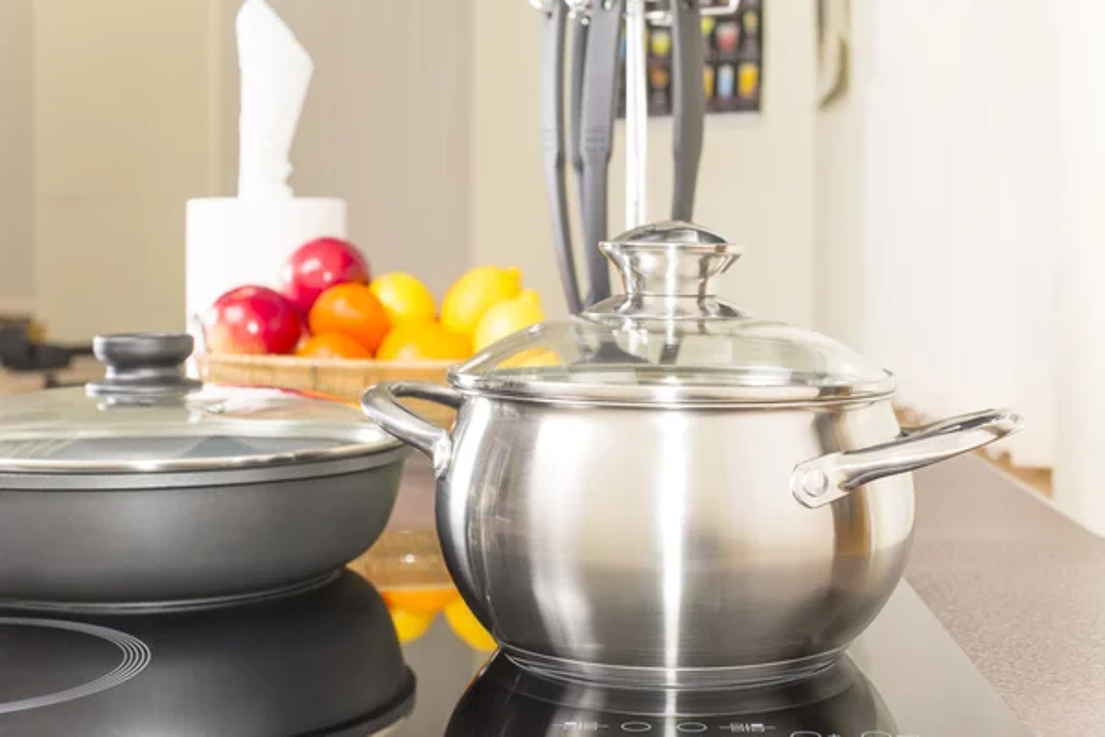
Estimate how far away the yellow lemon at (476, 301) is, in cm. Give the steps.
Edge pixels: (446, 327), (516, 267)
Real span ≈ 9.0 cm
Span in pixels = √((516 - 446)² + (327 - 267)²) = 92 px
Focal length ≈ 1330 px
Depth = focal length × real span / span in pixels = 1330 × 9.0 / 92 = 130.1 cm
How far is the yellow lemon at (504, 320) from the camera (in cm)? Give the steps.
Edge pixels: (472, 335), (541, 302)
Real span ≈ 7.0 cm
Span in pixels = √((541 - 472)² + (335 - 302)²) = 76 px
Depth = focal length × real span / span in pixels = 1330 × 7.0 / 76 = 122.5 cm
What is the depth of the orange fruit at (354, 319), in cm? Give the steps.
Edge pixels: (315, 301), (390, 328)
Real span ≈ 7.6 cm
Span in pixels = √((390 - 315)² + (328 - 301)²) = 80 px
Depth = focal length × real span / span in pixels = 1330 × 7.6 / 80 = 126.3 cm
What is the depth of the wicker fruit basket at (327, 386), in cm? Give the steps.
Edge pixels: (198, 372), (446, 380)
Real span ≈ 20.7 cm
Span in pixels = √((446 - 198)² + (380 - 372)²) = 248 px
Depth = focal length × real span / span in pixels = 1330 × 20.7 / 248 = 111.0 cm
